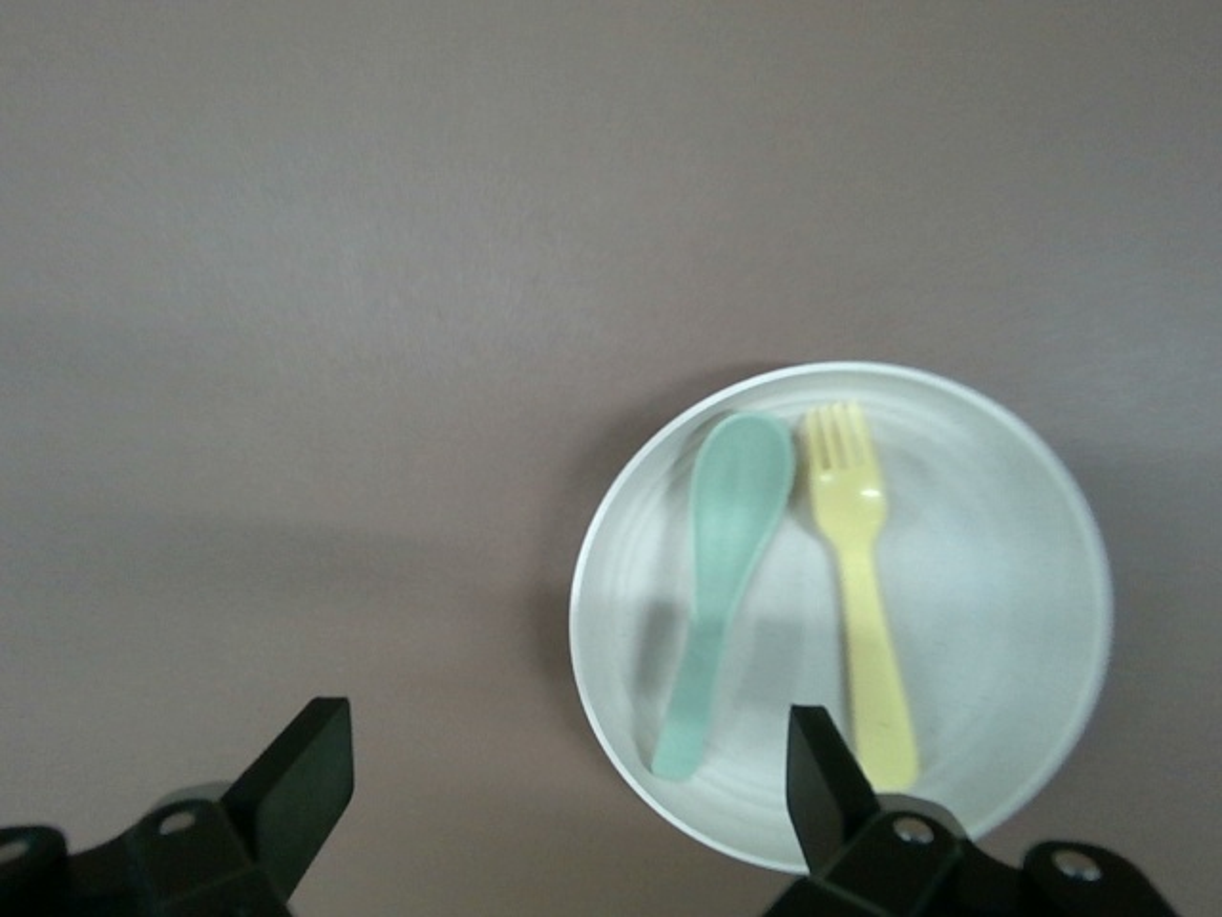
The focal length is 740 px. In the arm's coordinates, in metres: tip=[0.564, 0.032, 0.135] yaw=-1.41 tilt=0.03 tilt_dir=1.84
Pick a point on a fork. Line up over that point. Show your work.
Fork: at (846, 476)
Where the gripper would land: (601, 593)
Error right in the picture: about 0.095 m
Error up in the picture: about 0.045 m
Picture right, in the arm's axes = (cos(yaw), sin(yaw)) = (cos(-1.41), sin(-1.41)) = (0.160, -0.987)
Picture up, in the arm's axes = (-sin(yaw), cos(yaw)) = (0.987, 0.160)
Move = error right * picture right + error up * picture up = 0.095 * (0.160, -0.987) + 0.045 * (0.987, 0.160) = (0.060, -0.087) m
Goal = tip + move = (0.564, 0.032) + (0.060, -0.087) = (0.624, -0.055) m
Distance to move = sqrt(0.060^2 + (-0.087)^2) = 0.106 m
Lined up already (within 0.02 m)? 0.106 >= 0.02, so no
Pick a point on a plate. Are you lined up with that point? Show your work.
Plate: at (995, 583)
Where the gripper would land: (601, 593)
Error right in the picture: about 0.158 m
Error up in the picture: about 0.000 m
Picture right, in the arm's axes = (cos(yaw), sin(yaw)) = (cos(-1.41), sin(-1.41)) = (0.160, -0.987)
Picture up, in the arm's axes = (-sin(yaw), cos(yaw)) = (0.987, 0.160)
Move = error right * picture right + error up * picture up = 0.158 * (0.160, -0.987) + 0.000 * (0.987, 0.160) = (0.025, -0.156) m
Goal = tip + move = (0.564, 0.032) + (0.025, -0.156) = (0.589, -0.124) m
Distance to move = sqrt(0.025^2 + (-0.156)^2) = 0.158 m
Lined up (within 0.02 m)? 0.158 >= 0.02, so no
